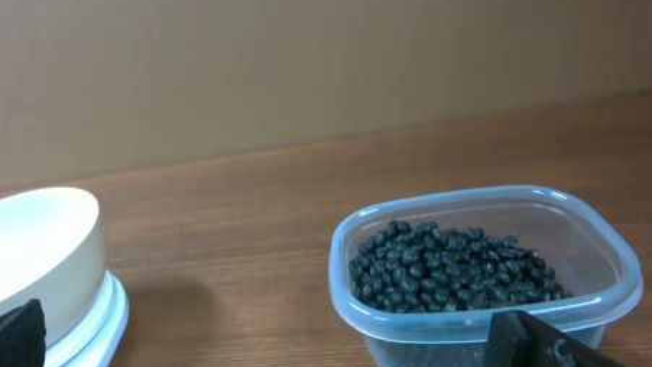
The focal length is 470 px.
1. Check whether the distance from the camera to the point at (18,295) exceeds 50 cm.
No
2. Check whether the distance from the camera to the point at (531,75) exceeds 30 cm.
Yes
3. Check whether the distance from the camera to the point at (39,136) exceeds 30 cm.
Yes
